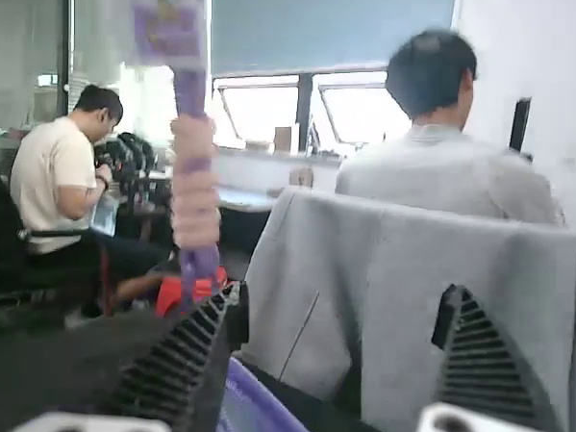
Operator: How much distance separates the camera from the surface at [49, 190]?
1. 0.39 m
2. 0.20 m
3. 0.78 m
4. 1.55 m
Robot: 4
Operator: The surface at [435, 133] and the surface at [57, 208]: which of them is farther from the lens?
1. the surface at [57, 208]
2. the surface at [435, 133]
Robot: 1
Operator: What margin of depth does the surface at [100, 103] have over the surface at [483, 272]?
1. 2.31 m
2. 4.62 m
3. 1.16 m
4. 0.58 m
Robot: 3
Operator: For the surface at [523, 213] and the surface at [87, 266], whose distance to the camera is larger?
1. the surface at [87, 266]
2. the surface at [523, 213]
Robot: 1
